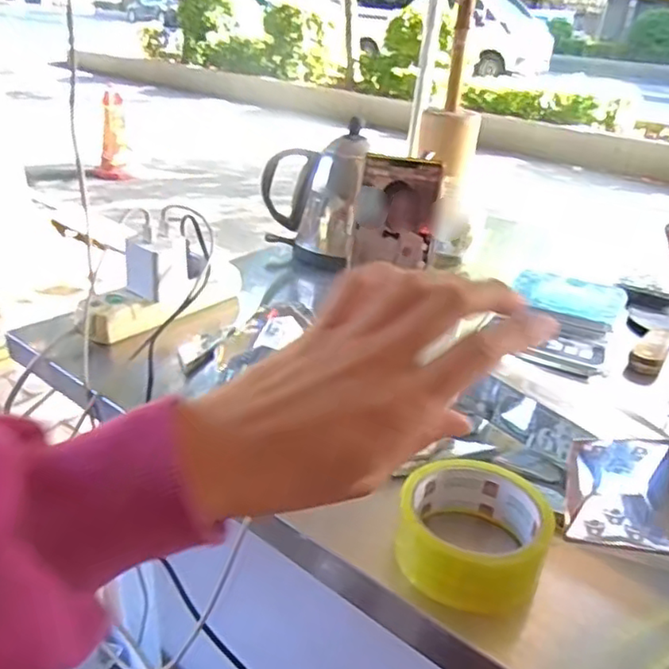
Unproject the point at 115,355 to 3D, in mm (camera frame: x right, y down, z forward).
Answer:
(-206, 20, 592)

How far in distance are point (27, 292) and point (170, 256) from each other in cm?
207.9

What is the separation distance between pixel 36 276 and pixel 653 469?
2617 millimetres

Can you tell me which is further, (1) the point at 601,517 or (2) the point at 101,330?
(2) the point at 101,330

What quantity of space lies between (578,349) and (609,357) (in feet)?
0.11

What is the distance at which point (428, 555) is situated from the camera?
35.9cm

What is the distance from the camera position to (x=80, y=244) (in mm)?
2745

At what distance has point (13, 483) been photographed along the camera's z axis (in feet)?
0.77

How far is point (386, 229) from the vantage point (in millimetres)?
549

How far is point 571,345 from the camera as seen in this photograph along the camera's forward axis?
620 millimetres

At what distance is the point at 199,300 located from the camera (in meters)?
0.66

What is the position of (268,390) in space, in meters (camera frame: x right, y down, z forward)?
(-0.028, 0.023, 0.262)

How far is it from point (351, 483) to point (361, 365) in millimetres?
49

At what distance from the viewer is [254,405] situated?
256 millimetres

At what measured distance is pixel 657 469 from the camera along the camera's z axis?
241mm

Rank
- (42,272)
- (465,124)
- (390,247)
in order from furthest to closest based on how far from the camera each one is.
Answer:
(42,272), (465,124), (390,247)

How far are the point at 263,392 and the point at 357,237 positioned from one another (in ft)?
1.05

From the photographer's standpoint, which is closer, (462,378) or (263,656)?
(462,378)

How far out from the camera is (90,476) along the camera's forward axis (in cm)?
24.4

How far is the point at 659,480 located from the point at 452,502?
19.5 cm

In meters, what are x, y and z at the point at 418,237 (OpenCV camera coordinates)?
(0.073, -0.084, 0.547)

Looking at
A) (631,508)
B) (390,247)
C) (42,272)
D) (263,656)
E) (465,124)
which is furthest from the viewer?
(42,272)

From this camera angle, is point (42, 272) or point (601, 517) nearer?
point (601, 517)
